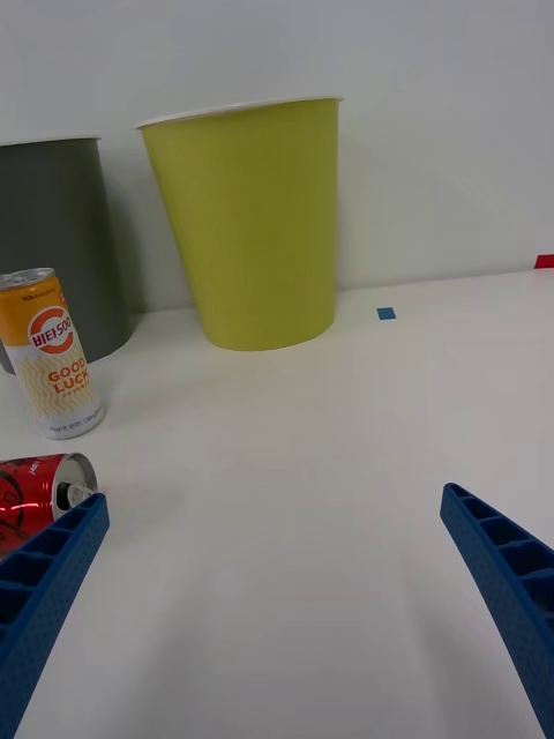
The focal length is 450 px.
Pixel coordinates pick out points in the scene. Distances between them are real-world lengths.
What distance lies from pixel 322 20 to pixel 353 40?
0.133 feet

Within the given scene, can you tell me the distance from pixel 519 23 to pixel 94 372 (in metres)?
0.61

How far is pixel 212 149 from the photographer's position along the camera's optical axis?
1.277 feet

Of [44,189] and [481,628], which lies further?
[44,189]

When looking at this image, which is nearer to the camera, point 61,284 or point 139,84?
point 61,284

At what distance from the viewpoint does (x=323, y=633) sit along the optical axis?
0.21 m

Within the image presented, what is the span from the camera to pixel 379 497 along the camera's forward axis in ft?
0.92

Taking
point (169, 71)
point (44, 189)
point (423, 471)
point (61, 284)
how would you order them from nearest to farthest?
1. point (423, 471)
2. point (44, 189)
3. point (61, 284)
4. point (169, 71)

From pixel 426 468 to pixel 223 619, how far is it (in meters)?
0.16

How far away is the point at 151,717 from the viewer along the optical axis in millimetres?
184

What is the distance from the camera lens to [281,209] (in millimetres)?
423

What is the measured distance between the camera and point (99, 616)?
0.751ft

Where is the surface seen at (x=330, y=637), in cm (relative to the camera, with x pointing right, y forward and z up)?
(2.5, 20.5, -12.2)

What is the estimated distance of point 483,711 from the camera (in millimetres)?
172

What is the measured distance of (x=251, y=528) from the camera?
0.27 metres

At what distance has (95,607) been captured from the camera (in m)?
0.23

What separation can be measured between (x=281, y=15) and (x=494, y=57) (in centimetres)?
24.6

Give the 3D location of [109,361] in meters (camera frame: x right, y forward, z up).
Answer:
(-0.192, 0.521, 0.010)

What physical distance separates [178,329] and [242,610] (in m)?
0.41

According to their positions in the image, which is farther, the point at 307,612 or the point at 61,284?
the point at 61,284

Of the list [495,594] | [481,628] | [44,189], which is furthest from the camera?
[44,189]

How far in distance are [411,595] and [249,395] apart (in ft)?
0.75

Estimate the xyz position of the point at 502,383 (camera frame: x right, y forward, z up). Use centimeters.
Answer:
(18.9, 37.4, -1.1)
